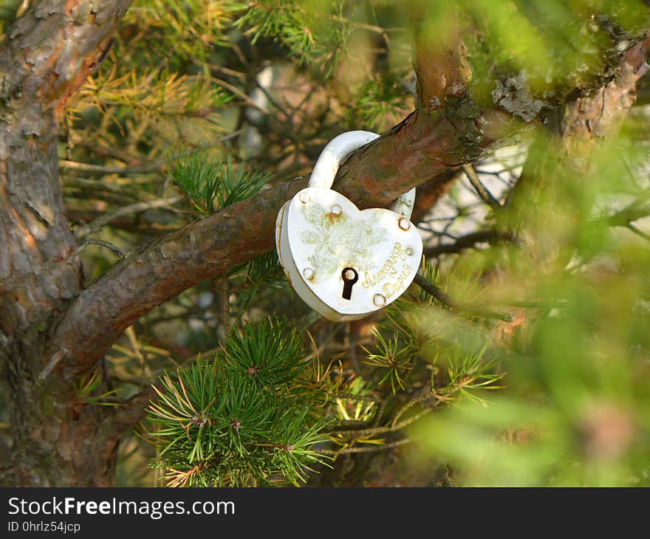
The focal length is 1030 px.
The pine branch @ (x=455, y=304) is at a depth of 670 mm.
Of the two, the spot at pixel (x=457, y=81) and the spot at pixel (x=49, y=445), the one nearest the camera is the spot at pixel (x=457, y=81).
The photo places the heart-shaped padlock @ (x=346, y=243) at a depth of 576 mm.
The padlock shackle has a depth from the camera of 608 mm.
